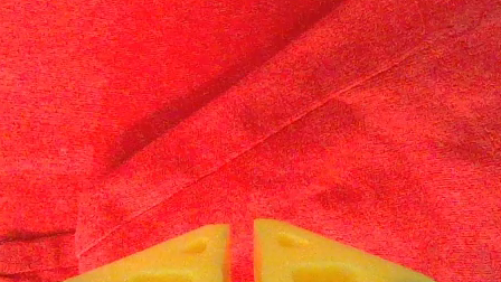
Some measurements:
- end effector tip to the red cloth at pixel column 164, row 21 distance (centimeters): 6.9
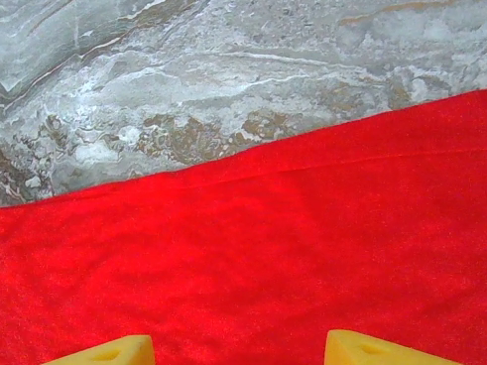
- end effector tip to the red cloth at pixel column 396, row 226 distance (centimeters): 11.0
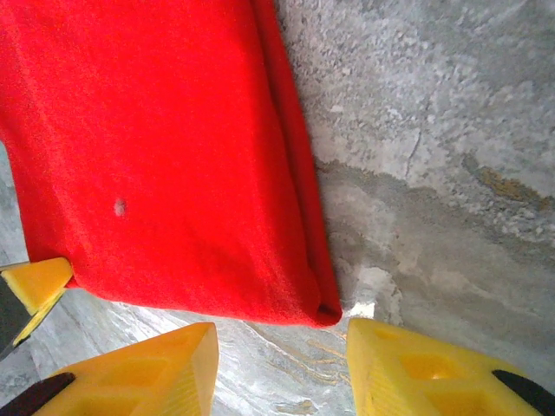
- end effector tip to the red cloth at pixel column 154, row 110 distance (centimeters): 9.3
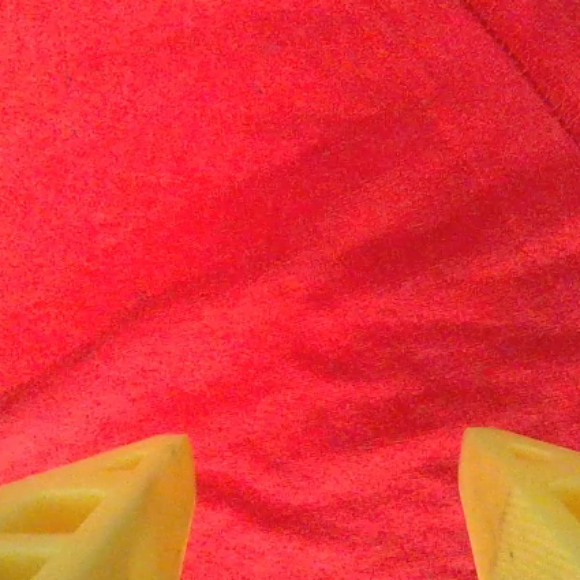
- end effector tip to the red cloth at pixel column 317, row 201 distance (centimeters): 5.9
